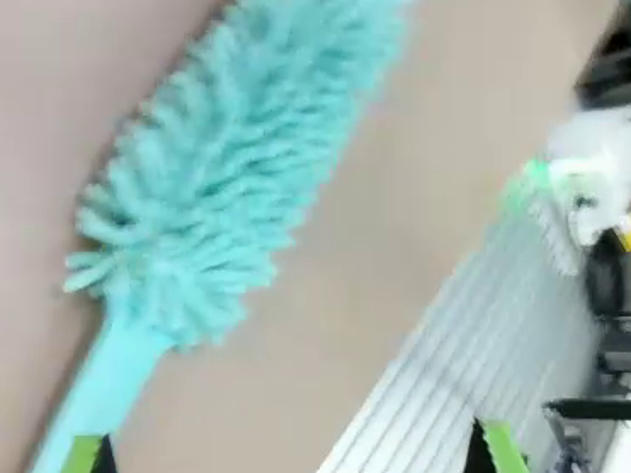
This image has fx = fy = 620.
1. Distance of the teal duster at (244, 145) from the lens in millimetres? No need to be exact. Don't use digits.
three hundred eight millimetres
2. Distance of the point at (380, 424) from the lens in millimetres? No need to be exact. Don't use digits.
six hundred twenty millimetres
3. Distance of the point at (87, 102) from the lens in millimetres? No need to be exact. Don't use digits.
three hundred one millimetres
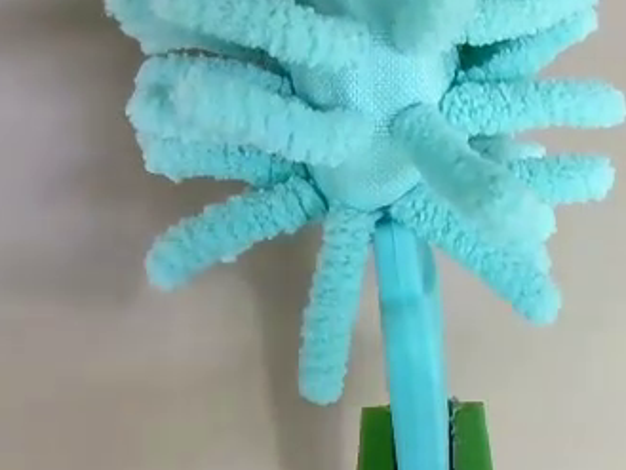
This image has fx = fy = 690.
4. Distance of the teal duster at (366, 61) from the lens in millimetres? No need to be exact. Don't use digits.
ninety-three millimetres
5. Distance of the point at (84, 59) from the lens in millimetres? No need to be exact. Don't use digits.
one hundred forty-six millimetres
6. Distance of the point at (501, 101) from the lens in millimetres? No need to be exact. Don't use digits.
one hundred three millimetres
